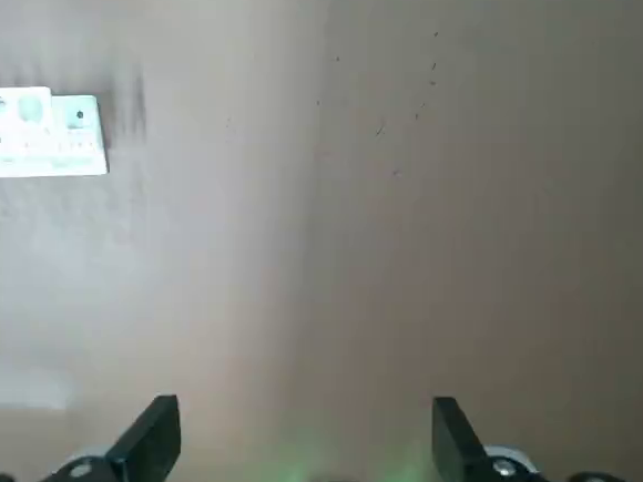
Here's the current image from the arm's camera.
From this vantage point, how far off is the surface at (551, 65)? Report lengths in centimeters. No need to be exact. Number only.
52
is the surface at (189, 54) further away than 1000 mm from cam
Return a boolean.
false
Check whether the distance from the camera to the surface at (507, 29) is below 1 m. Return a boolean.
true
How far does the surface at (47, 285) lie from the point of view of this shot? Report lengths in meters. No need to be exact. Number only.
0.63
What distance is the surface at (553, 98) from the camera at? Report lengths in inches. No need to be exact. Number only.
21
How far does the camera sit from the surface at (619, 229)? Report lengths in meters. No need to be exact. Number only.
0.56
